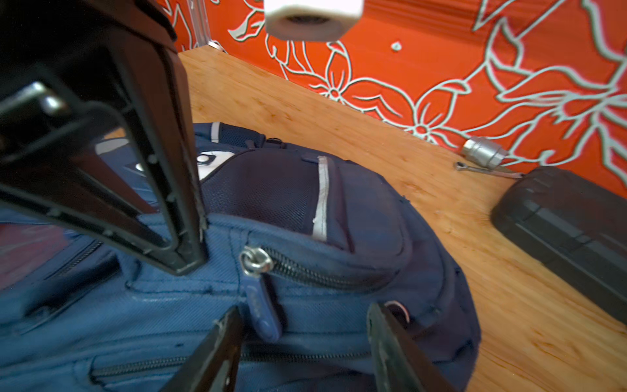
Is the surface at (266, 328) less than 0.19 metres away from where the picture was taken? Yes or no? yes
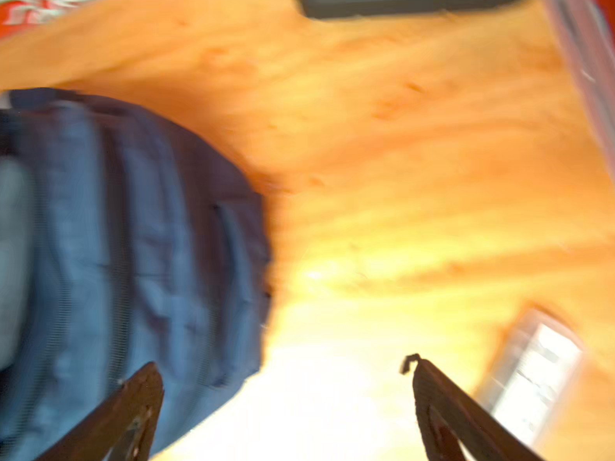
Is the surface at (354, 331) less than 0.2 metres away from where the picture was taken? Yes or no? no
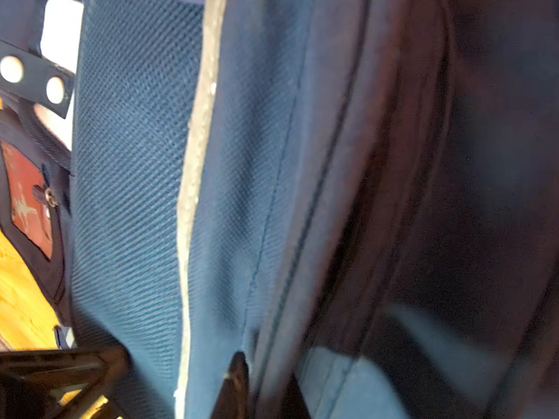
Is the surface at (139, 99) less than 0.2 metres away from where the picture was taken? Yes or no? yes
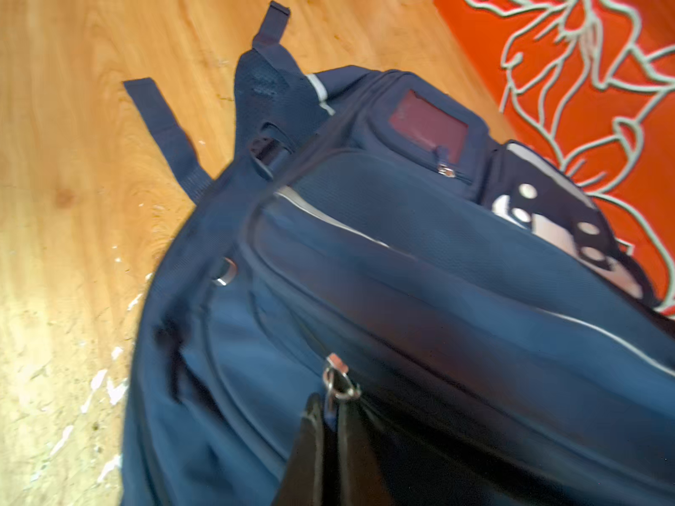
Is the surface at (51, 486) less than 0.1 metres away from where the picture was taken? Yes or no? no
